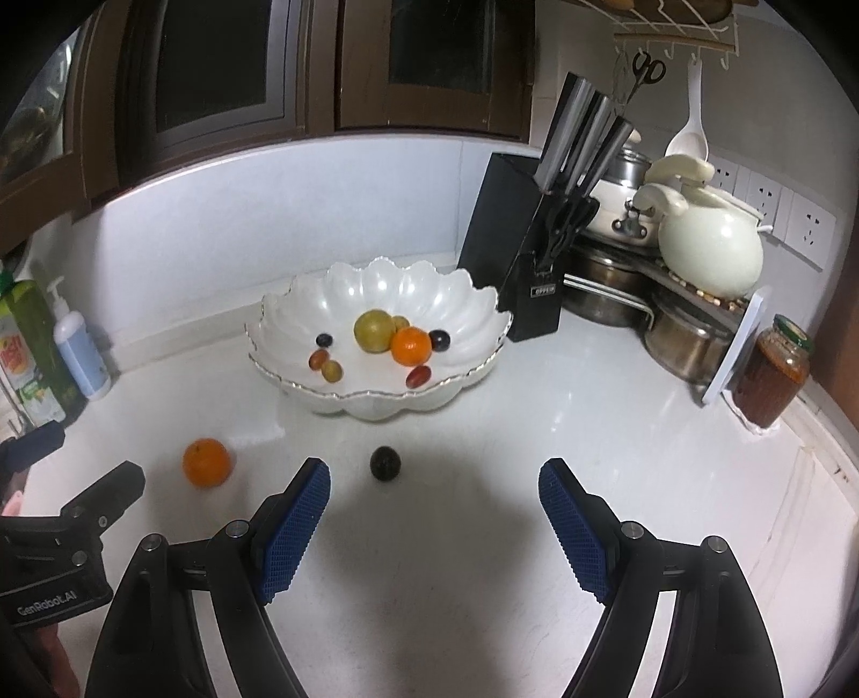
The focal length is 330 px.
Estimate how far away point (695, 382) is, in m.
0.367
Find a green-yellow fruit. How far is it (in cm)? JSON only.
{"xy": [375, 331], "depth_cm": 35.8}
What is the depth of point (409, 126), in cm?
41.9
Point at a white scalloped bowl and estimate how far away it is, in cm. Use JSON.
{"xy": [473, 317], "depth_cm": 39.7}
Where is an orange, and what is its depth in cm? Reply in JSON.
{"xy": [207, 462], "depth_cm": 22.2}
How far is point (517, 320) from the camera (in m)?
0.405
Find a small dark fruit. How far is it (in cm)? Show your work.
Location: (385, 462)
Edges: (385, 445), (385, 482)
Size in pixels = 482 − 445 = 37 px
Real size ≈ 3.0 cm
Distance from the camera = focal length × real size / size in pixels = 330 × 3.0 / 37 = 26.8 cm
